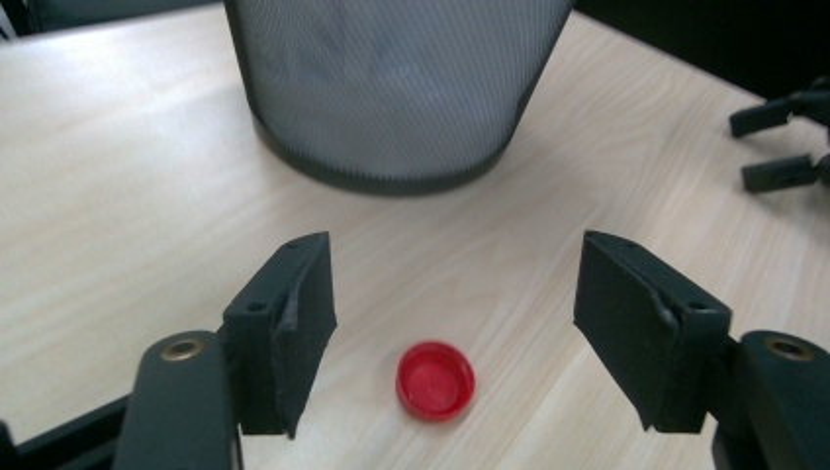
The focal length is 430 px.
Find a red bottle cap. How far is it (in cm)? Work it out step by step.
Pixel: (437, 376)
Endpoints: (406, 353), (461, 408)
Apparent size = sqrt((461 - 406)^2 + (408 - 353)^2) = 78 px
Real size: about 3.2 cm
Distance from the camera = focal length * real size / apparent size = 430 * 3.2 / 78 = 17.6 cm
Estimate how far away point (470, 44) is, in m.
0.192
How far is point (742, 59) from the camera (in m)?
0.925
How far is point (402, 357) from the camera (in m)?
0.179
